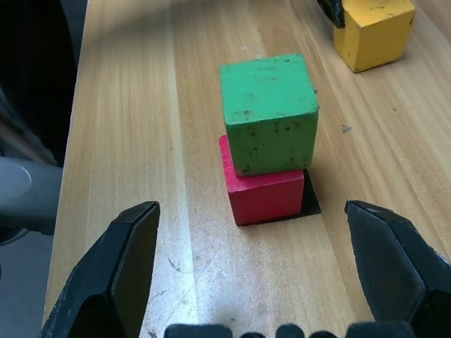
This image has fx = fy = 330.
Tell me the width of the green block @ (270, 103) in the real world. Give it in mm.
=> It measures about 38 millimetres.
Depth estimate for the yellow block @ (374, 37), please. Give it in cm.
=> Roughly 23.1 centimetres.
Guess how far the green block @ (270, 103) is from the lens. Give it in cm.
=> Maybe 13.8 centimetres.
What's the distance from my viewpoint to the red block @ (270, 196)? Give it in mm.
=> About 174 millimetres from the camera.
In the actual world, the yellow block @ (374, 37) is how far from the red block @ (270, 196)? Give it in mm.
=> Approximately 153 millimetres.
